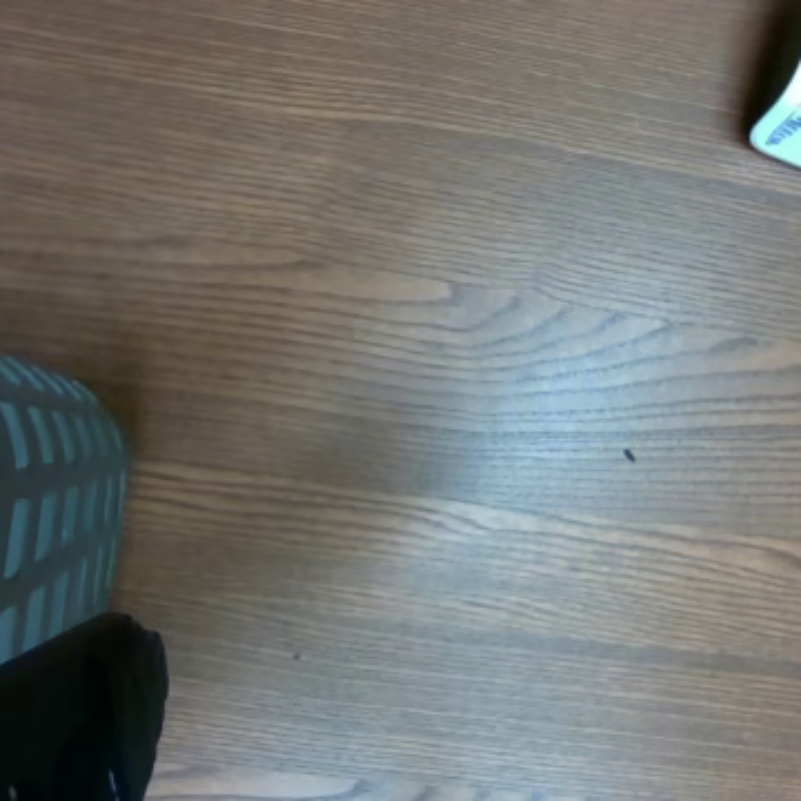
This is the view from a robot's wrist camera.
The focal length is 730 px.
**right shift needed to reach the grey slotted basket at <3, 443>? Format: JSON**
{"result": false}

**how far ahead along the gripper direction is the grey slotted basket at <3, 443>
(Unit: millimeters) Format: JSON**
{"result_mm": 122}

